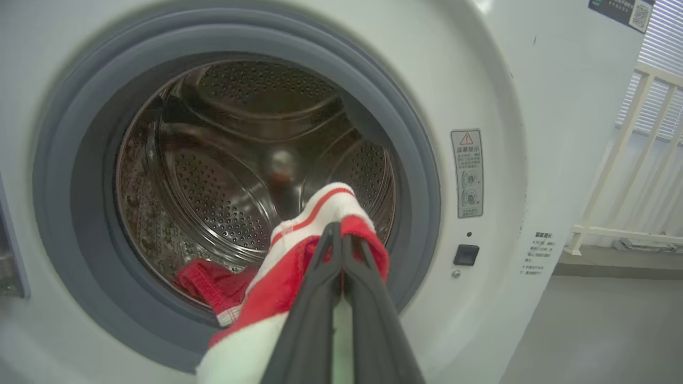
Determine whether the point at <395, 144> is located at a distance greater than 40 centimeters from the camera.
no
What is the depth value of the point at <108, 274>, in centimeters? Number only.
23.0
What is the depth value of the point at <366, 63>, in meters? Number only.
0.171
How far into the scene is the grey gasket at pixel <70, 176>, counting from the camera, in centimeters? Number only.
18.2
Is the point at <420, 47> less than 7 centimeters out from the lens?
no
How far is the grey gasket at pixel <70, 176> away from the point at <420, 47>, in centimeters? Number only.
26.6
